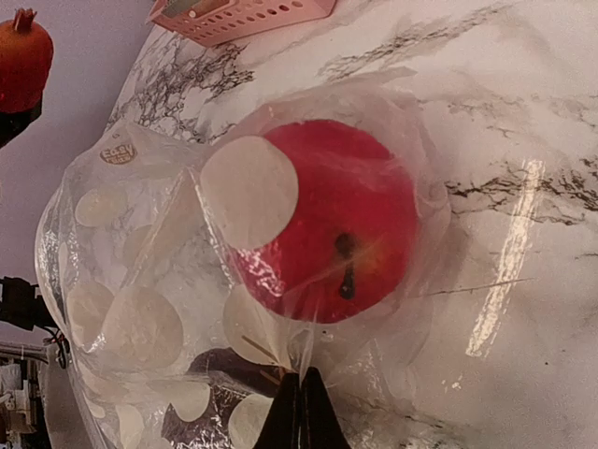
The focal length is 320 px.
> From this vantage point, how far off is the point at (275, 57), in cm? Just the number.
24.0
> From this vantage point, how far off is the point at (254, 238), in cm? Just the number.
8.0
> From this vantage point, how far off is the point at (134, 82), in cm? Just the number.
55.5
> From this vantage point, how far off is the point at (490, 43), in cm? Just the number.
12.5
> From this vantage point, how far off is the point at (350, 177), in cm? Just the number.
9.3
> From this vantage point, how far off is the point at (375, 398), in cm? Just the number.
12.7
